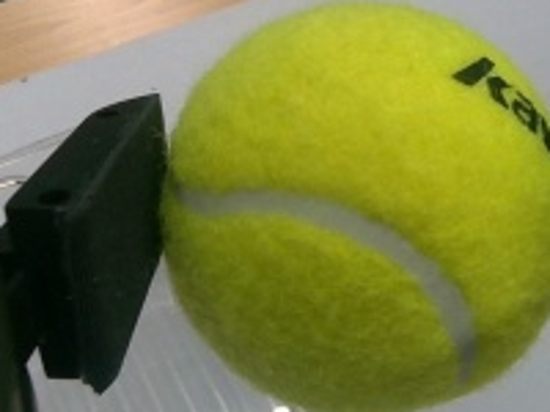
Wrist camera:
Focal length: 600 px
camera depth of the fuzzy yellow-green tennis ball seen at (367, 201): 6 centimeters
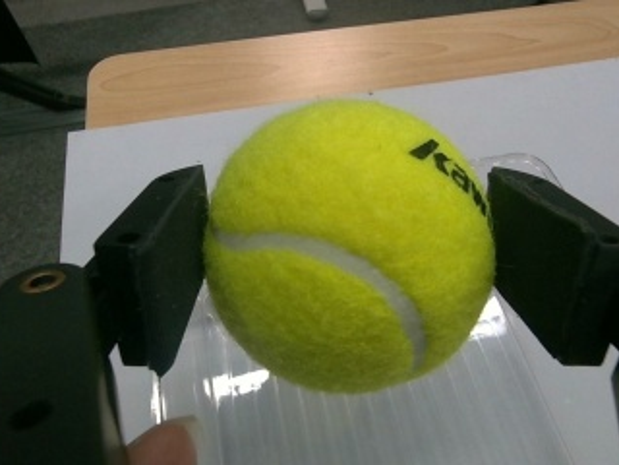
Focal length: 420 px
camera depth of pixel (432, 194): 7 centimeters
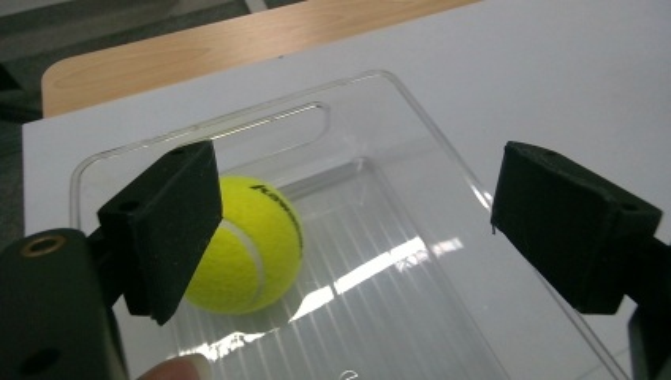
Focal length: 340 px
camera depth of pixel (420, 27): 32 centimeters
